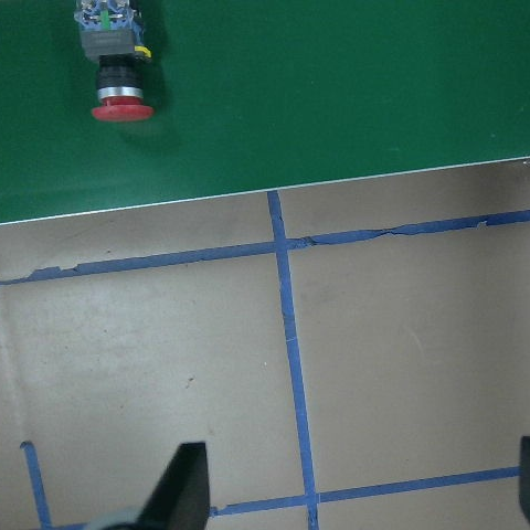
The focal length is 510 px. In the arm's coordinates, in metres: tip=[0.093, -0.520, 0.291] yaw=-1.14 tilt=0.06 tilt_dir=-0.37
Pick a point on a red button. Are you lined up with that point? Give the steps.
Red button: at (122, 105)
Spot straight below the gripper: (323, 306)
Gap right in the image ≈ -0.133 m
Gap up in the image ≈ 0.153 m
Image right, in the arm's axes = (cos(yaw), sin(yaw)) = (cos(-1.14), sin(-1.14)) = (0.418, -0.909)
Image up, in the arm's axes = (-sin(yaw), cos(yaw)) = (0.909, 0.418)
Move = gap right × image right + gap up × image up = -0.133 × (0.418, -0.909) + 0.153 × (0.909, 0.418) = (0.083, 0.185) m
New position = tip + move = (0.093, -0.520) + (0.083, 0.185) = (0.176, -0.335) m
Length of the move = √(0.083² + 0.185²) = 0.203 m
Lined up (within 0.02 m)? 0.203 ≥ 0.02, so no
